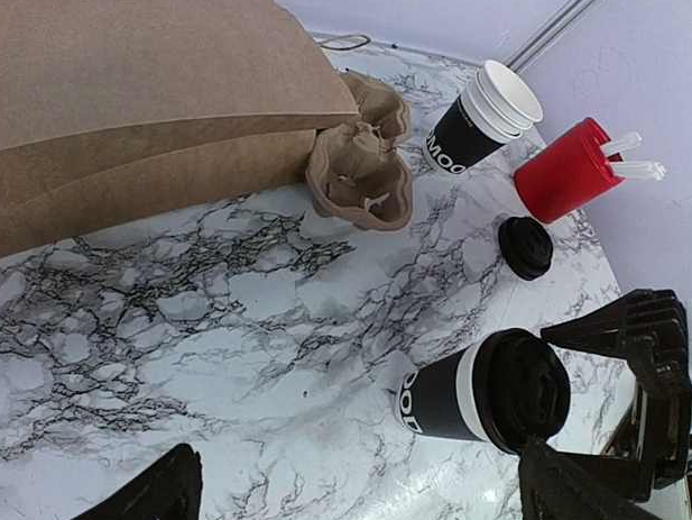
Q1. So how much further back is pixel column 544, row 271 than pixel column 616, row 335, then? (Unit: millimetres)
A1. 244 mm

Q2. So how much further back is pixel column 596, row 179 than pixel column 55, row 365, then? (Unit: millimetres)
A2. 235 mm

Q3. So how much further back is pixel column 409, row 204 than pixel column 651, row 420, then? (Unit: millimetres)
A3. 213 mm

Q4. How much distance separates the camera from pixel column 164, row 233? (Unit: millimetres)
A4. 282 mm

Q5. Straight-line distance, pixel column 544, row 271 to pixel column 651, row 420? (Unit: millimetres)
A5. 338 mm

